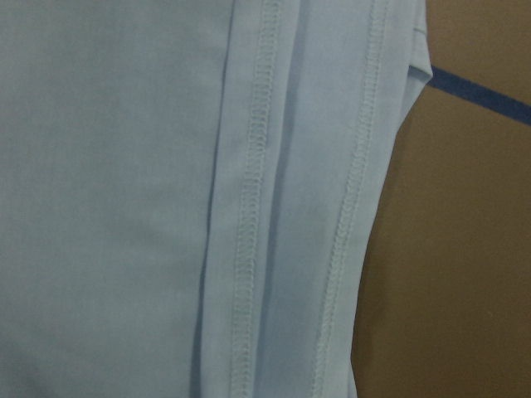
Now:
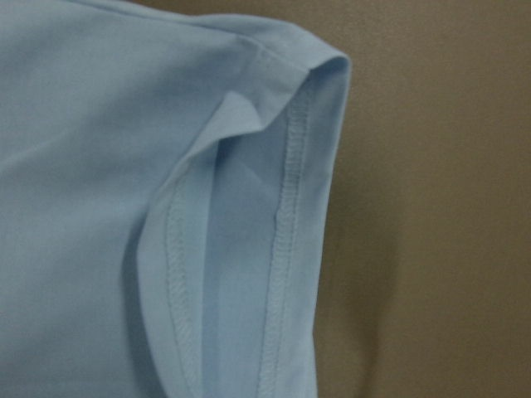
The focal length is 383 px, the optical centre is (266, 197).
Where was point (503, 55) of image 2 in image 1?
out of view
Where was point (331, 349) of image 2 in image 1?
out of view
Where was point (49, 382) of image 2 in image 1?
out of view
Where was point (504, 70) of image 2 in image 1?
out of view
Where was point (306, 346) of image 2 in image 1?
out of view
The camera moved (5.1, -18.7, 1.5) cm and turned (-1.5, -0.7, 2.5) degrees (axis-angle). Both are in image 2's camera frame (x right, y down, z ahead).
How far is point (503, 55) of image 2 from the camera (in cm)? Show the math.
In image 1: out of view, so can't triangulate
Depth by eye: about 18.4 cm
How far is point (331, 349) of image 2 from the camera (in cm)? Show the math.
In image 1: out of view, so can't triangulate
Depth by eye: about 16.4 cm
